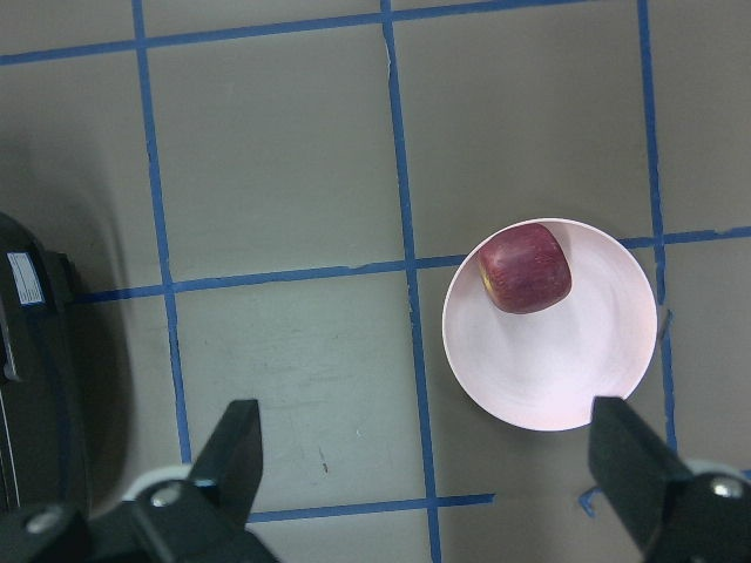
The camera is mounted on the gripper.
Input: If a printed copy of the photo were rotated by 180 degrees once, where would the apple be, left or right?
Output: left
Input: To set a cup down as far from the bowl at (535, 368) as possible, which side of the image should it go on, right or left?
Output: left
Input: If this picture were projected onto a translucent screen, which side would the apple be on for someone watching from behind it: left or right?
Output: left
